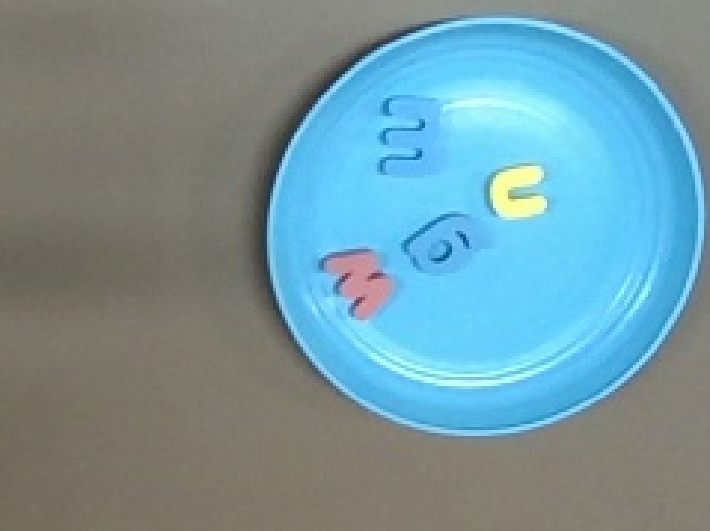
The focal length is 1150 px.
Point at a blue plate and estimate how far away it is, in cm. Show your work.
Position in the image: (491, 197)
Opposite edges: (268, 226), (702, 226)
Size in the image = 702 - 268 = 434 px
Actual size: about 19.7 cm
Distance from the camera = focal length * actual size / size in the image = 1150 * 19.7 / 434 = 52.2 cm
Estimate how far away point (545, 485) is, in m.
0.585
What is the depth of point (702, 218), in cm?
51.5
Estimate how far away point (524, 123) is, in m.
0.527
